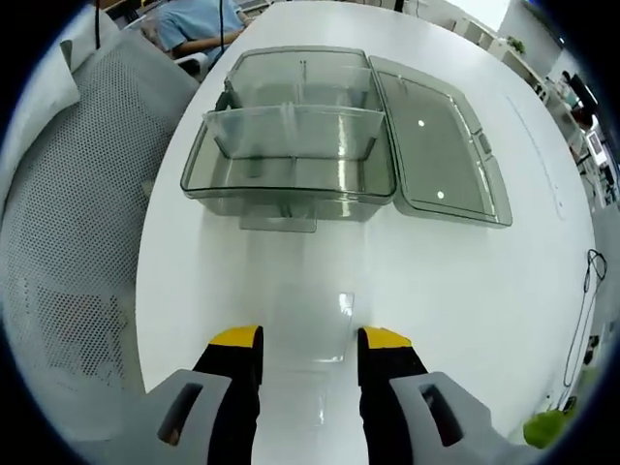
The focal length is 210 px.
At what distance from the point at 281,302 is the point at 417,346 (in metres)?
0.10

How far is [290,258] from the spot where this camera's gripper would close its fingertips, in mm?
51

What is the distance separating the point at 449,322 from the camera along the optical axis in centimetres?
11.8

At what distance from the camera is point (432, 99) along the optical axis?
0.453 feet

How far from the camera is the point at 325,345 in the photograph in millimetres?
118

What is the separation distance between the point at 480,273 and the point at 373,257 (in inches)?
4.03

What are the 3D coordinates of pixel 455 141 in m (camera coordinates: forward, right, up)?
(0.129, 0.124, 0.081)

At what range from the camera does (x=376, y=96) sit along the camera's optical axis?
0.12 metres

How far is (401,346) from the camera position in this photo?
0.08 metres

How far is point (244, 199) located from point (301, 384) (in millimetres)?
121

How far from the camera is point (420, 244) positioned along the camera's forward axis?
13.2 centimetres

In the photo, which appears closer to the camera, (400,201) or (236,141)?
(400,201)

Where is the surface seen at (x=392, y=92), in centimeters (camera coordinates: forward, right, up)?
(13.4, 7.1, 12.5)

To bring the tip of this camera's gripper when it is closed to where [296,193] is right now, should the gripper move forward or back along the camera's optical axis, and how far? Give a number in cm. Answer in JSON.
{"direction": "back", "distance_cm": 3.3}

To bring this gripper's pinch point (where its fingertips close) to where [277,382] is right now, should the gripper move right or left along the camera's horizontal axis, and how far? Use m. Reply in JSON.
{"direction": "left", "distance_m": 0.026}

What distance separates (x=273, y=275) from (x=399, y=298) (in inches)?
3.35

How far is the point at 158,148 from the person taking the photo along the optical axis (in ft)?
0.54

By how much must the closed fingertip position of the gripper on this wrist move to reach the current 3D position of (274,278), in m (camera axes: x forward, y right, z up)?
(0.003, -0.027, 0.035)

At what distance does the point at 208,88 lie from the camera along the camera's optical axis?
179mm

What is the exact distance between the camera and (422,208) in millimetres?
97

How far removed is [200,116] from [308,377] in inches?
9.99

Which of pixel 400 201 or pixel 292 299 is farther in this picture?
pixel 292 299

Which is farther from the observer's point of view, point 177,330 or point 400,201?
point 177,330

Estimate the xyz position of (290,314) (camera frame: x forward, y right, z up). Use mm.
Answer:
(123, -13, -49)

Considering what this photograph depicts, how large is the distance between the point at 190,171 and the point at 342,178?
10.2cm
